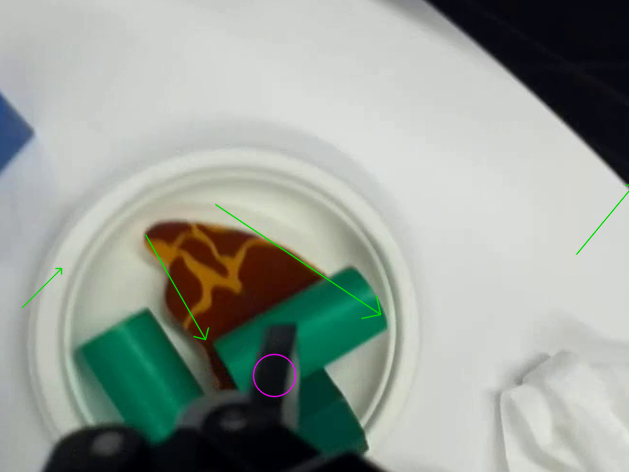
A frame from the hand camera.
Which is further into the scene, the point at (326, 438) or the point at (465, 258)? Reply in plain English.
Comparing the point at (465, 258) and the point at (326, 438), the more distant object is the point at (465, 258).
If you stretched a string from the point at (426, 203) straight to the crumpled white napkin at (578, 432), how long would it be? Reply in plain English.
Measured in 3D, the distance from the point at (426, 203) to the crumpled white napkin at (578, 432) is 5.1 inches.
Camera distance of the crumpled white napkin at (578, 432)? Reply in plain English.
The camera is separated from the crumpled white napkin at (578, 432) by 12.5 inches.
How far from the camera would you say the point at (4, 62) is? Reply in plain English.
The estimated depth of the point at (4, 62) from the camera is 10.9 inches.
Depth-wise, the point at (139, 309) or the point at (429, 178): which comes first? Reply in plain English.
From the camera's viewpoint, the closer of the point at (139, 309) and the point at (429, 178) is the point at (139, 309).
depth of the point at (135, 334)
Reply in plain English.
As far as I can tell, the point at (135, 334) is 9.9 inches from the camera.
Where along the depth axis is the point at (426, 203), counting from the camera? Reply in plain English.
The depth of the point at (426, 203) is 12.4 inches.
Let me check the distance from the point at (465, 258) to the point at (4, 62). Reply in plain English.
Straight-line distance, the point at (465, 258) to the point at (4, 62): 8.0 inches.
